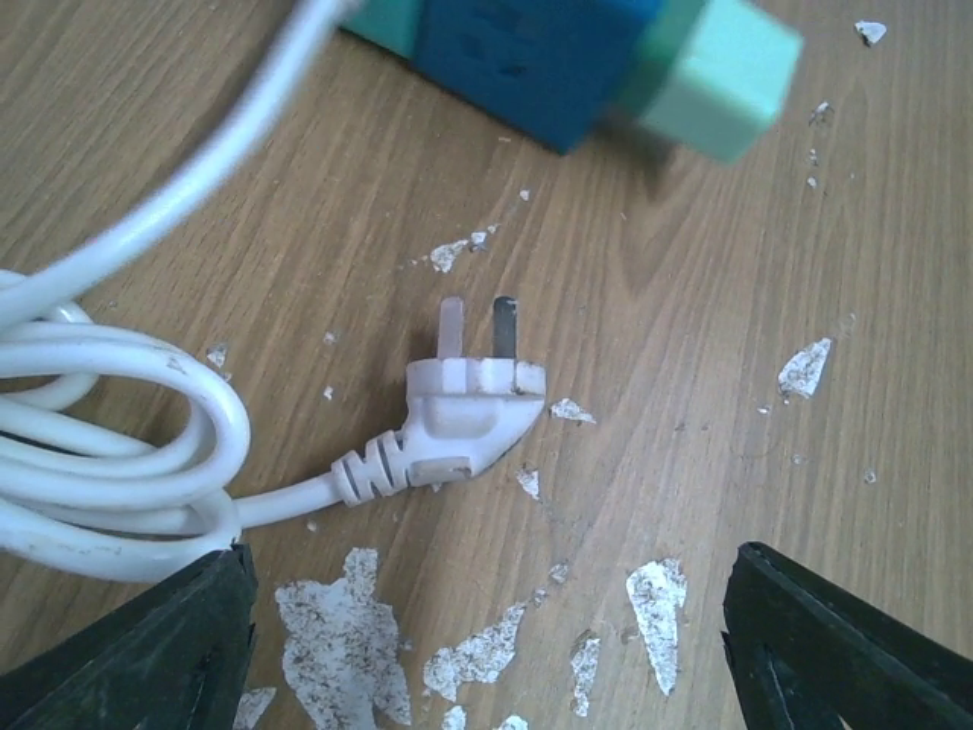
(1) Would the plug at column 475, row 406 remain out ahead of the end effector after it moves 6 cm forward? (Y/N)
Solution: N
